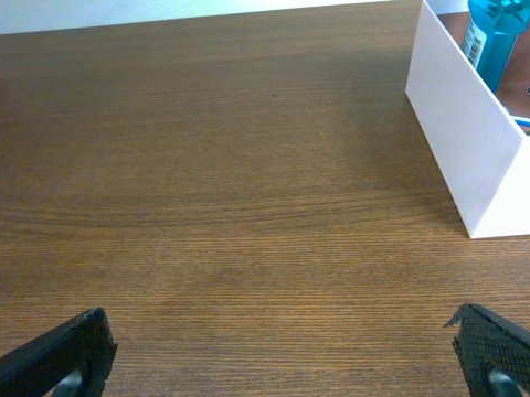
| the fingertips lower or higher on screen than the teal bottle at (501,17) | lower |
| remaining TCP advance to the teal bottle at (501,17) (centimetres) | 19.6 |
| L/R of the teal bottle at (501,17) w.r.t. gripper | right |
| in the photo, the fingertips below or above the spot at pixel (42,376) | above |
